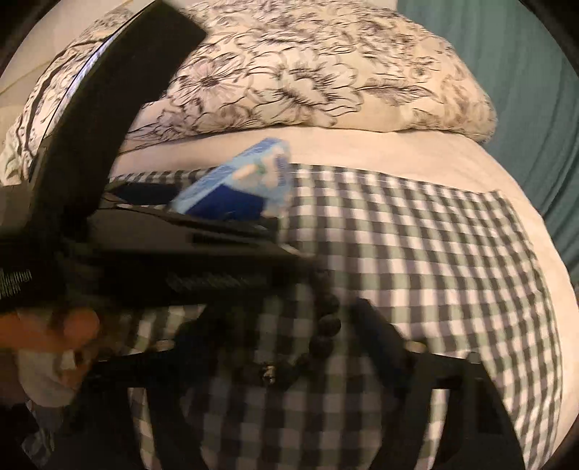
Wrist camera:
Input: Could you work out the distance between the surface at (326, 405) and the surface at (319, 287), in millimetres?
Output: 63 millimetres
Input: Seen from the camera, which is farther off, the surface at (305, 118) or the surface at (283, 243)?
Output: the surface at (305, 118)
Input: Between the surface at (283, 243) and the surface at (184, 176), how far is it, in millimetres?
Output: 125 millimetres
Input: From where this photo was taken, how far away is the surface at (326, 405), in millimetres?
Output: 83 millimetres
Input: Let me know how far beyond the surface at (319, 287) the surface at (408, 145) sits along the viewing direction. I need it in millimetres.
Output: 112 millimetres
